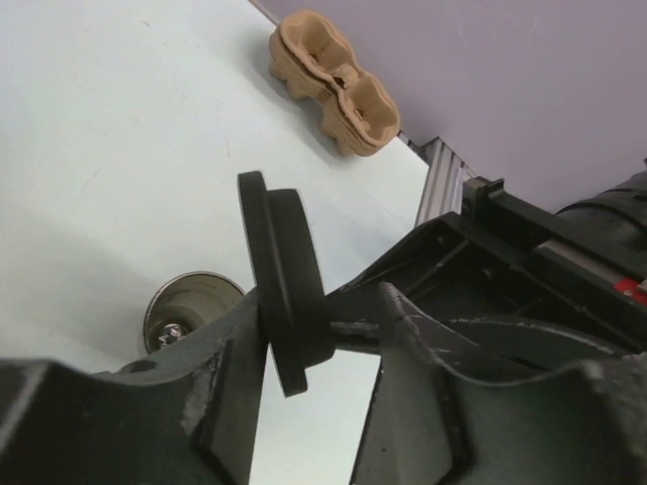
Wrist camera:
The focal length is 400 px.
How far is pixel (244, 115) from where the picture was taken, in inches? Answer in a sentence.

Relative to the camera, pixel (244, 115) sits at a depth of 20.2 in.

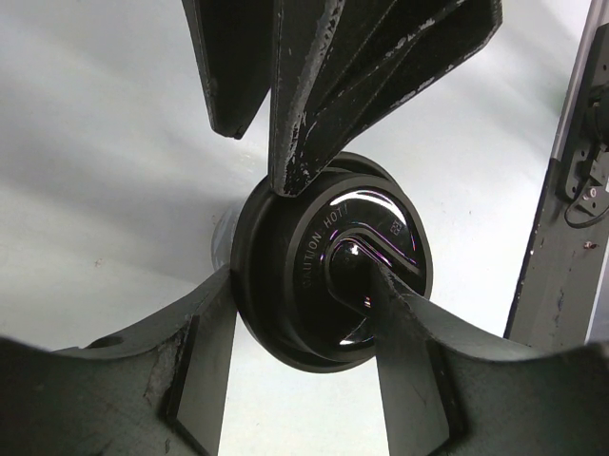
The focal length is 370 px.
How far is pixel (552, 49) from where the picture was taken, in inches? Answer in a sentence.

Relative to the camera, pixel (552, 49) sits at a depth of 14.4 in.

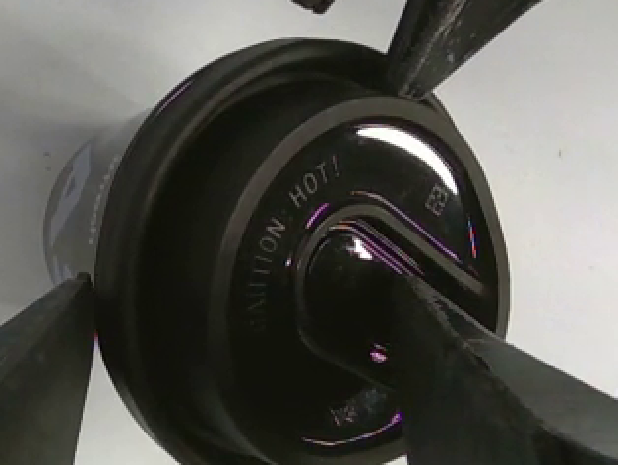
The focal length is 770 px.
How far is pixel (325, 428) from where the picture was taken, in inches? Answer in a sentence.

Relative to the camera, pixel (325, 428) sits at a depth of 5.6 in.

